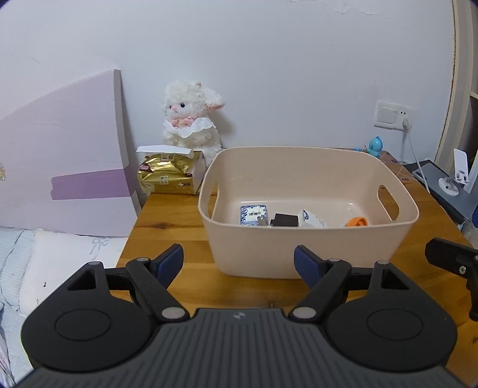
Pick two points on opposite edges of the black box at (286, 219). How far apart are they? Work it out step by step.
Real span: about 4.4 cm
Edge pixels: (271, 219), (298, 220)
Apparent span = sqrt((298 - 271)^2 + (220 - 219)^2) = 27 px
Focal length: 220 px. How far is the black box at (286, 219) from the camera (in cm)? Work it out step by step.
Depth = focal length * real span / apparent span = 220 * 4.4 / 27 = 35.9 cm
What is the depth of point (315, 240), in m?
0.229
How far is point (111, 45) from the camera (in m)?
0.462
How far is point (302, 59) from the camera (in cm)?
52.0
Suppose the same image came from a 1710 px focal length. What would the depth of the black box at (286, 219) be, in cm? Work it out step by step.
Depth = focal length * real span / apparent span = 1710 * 4.4 / 27 = 278.7 cm
